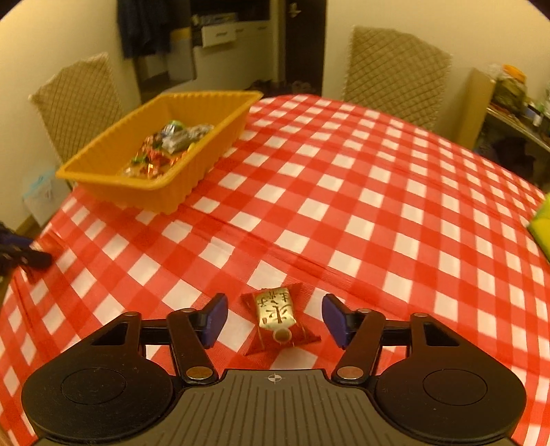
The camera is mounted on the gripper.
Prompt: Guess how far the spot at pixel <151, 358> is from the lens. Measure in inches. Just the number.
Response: 7.0

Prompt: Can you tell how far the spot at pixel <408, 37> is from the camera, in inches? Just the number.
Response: 27.0

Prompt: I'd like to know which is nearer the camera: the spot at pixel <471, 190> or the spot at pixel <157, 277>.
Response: spot at pixel <157, 277>

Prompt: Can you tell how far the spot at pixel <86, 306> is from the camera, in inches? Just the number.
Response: 8.0

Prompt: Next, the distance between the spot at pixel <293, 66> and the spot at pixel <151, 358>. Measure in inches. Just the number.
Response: 133.5

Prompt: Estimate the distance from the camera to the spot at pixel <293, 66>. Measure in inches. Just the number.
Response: 106.3

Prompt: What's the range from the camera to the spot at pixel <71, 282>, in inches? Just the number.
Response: 8.7

